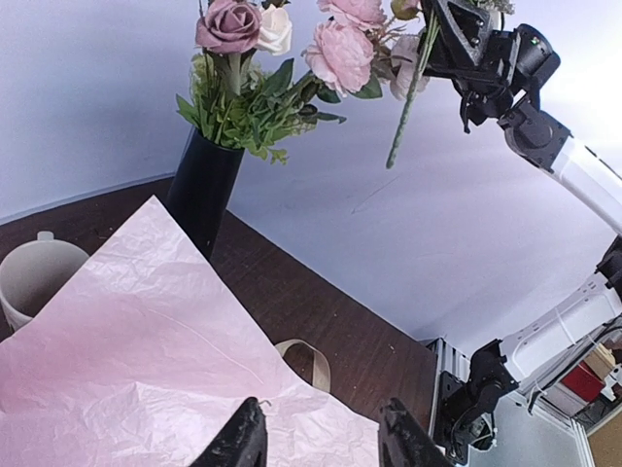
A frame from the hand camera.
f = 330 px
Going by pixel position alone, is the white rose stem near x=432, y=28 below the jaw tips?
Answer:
No
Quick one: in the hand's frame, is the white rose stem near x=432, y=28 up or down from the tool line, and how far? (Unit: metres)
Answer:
Up by 0.160 metres
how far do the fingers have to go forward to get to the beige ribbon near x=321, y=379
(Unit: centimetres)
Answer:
25.3 centimetres
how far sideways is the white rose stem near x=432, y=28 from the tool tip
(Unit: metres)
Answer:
Right by 0.094 metres
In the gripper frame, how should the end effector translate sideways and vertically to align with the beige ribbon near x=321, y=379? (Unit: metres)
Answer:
Left by 0.001 metres, then down by 0.267 metres
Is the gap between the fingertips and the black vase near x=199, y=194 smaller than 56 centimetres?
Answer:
Yes
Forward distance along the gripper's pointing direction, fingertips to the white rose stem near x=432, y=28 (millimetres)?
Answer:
220 millimetres
